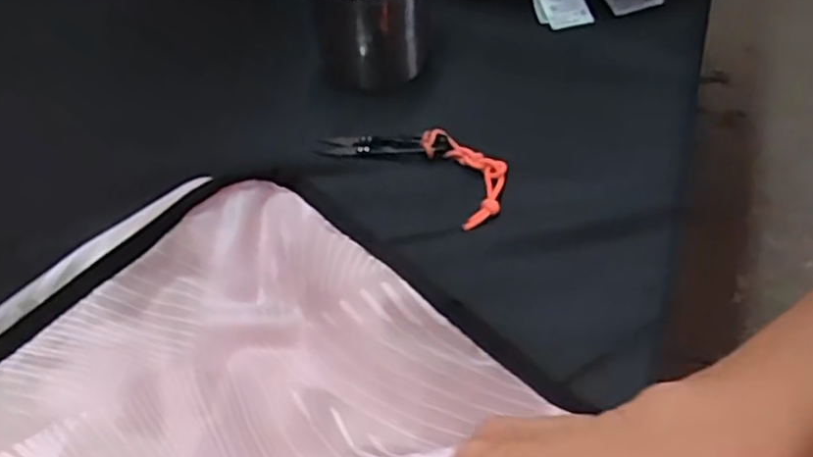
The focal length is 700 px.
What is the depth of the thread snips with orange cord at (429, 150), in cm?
51.1
